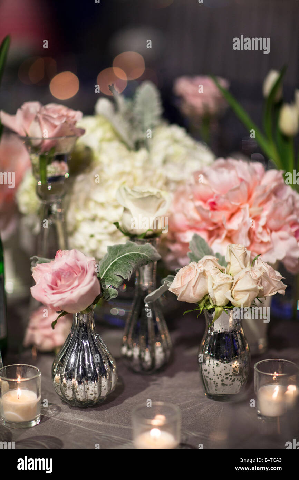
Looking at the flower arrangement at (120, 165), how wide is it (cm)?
22.7cm
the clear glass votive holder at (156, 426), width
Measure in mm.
55mm
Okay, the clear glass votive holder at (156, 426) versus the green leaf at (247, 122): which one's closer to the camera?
the clear glass votive holder
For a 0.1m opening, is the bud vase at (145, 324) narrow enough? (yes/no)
yes
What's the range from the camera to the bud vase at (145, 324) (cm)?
104.5cm
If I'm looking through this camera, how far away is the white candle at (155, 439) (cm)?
85.7cm
